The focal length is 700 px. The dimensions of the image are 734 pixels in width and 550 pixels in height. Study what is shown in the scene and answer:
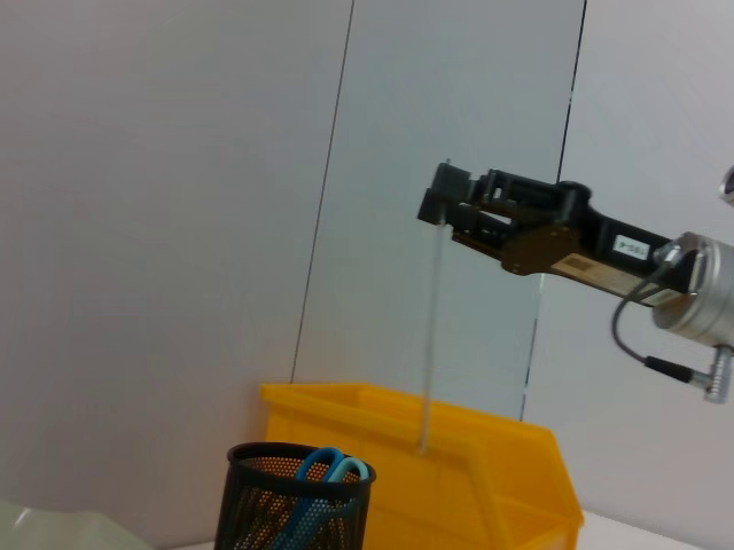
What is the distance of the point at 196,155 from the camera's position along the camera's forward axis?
1.622 feet

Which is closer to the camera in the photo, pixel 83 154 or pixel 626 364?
pixel 83 154

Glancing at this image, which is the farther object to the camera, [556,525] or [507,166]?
[507,166]

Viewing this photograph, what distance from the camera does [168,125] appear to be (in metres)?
0.474

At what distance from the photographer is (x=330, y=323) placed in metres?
0.620

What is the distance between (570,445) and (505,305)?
0.189 meters

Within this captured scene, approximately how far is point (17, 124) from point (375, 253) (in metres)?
0.337

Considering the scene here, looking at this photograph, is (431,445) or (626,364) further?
(626,364)

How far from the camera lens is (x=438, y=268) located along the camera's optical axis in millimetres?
729

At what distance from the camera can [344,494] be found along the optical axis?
0.356 metres

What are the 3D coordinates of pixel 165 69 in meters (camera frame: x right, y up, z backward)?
(-0.129, 0.139, -0.469)

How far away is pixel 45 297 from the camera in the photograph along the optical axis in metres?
0.423

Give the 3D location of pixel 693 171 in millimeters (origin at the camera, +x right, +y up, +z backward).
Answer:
(382, 122, -807)

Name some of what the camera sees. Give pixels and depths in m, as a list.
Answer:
- yellow trash can (459, 482): 0.446 m

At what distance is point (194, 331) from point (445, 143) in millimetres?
348

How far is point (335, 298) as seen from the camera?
621 mm

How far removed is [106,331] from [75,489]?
0.102 meters

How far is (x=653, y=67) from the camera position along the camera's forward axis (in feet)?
2.789
